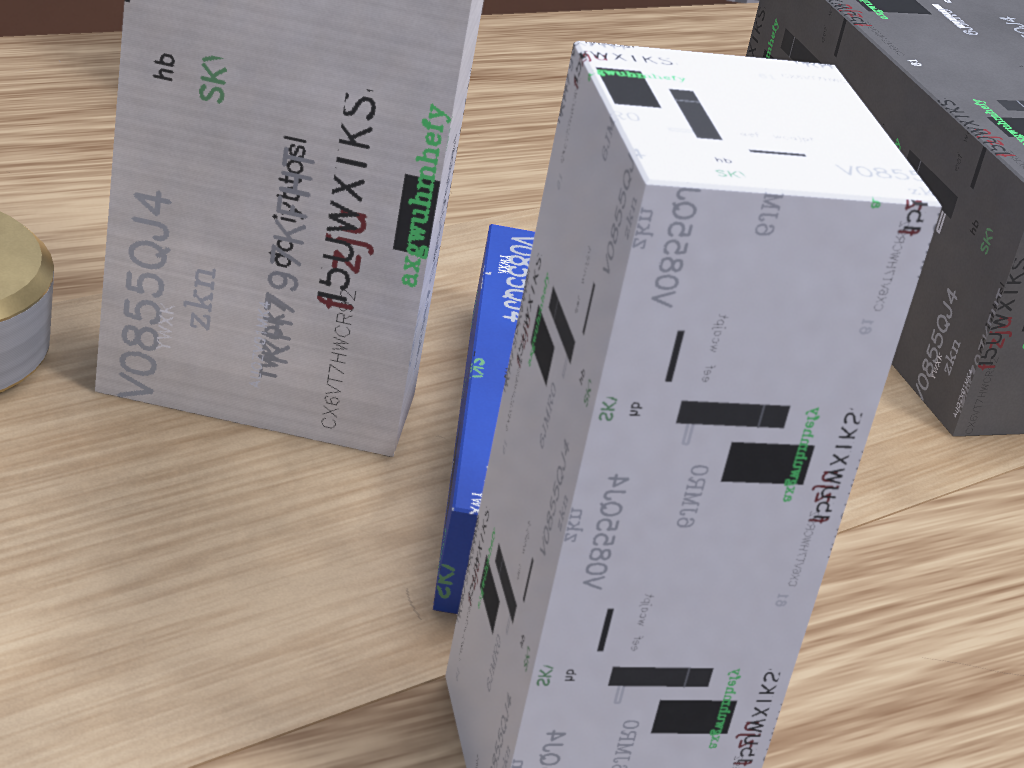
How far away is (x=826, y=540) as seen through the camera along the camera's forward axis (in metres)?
0.454

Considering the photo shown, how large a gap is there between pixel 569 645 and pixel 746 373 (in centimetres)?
8.0

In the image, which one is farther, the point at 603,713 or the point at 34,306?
the point at 34,306

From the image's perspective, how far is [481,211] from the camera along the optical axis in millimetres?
796

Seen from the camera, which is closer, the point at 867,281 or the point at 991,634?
the point at 867,281

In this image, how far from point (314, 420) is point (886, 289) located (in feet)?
0.843

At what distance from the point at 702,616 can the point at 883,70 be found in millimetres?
346

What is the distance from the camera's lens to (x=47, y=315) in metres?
0.633

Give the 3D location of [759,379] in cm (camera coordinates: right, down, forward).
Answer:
(5.3, -0.1, 42.6)

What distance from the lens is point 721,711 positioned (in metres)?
0.478

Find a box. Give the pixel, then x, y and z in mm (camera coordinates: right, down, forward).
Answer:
(681, 409), at (36, 5, 427)

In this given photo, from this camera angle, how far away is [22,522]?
22.62 inches

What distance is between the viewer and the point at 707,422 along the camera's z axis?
43.0 centimetres

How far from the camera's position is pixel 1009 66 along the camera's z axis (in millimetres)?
754

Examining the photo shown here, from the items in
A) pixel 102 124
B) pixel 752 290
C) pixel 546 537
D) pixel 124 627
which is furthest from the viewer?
pixel 102 124

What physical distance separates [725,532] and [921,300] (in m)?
0.301

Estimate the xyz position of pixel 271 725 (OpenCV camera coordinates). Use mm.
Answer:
(-63, 89, 521)

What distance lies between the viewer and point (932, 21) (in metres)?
0.783
